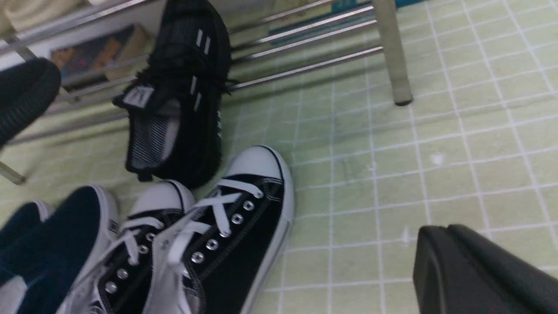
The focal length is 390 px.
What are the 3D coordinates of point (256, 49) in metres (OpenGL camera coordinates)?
(-0.058, 0.210, -0.728)

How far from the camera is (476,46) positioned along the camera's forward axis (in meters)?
0.524

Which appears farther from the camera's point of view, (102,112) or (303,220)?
(102,112)

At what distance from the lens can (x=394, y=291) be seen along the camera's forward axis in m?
0.359

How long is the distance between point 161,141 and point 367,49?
0.313 metres

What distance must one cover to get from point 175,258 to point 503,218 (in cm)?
30.6

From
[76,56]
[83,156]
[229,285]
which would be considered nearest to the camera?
[229,285]

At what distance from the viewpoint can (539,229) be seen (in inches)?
13.68

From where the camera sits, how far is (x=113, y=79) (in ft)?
2.751

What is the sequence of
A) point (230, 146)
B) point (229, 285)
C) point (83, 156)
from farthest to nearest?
point (83, 156)
point (230, 146)
point (229, 285)

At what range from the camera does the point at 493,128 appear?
16.92 inches

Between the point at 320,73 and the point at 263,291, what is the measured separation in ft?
1.150

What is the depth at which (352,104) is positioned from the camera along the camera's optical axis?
54.0 cm

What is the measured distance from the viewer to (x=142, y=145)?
485 millimetres

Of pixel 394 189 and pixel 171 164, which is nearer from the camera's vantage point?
pixel 394 189

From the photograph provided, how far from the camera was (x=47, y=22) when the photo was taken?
1.912 ft

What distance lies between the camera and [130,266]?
0.385 m

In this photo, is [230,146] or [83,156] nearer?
[230,146]

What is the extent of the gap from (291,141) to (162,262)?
0.236 m

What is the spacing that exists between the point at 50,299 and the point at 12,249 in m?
0.083

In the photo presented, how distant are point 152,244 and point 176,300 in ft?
0.230

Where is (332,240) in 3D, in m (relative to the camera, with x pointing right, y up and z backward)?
(0.047, -0.080, -0.414)

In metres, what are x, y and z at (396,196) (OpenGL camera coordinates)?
(0.116, -0.034, -0.420)
